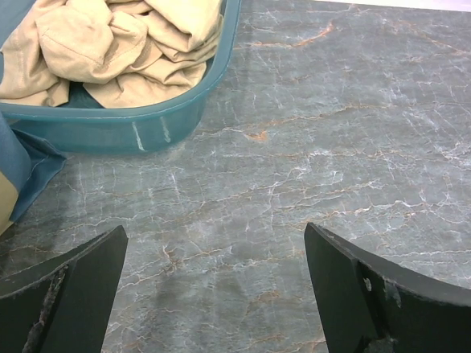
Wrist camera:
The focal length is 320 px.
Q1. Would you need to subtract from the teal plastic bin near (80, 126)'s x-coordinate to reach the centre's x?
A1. no

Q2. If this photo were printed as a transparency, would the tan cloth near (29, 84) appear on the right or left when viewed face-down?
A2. right

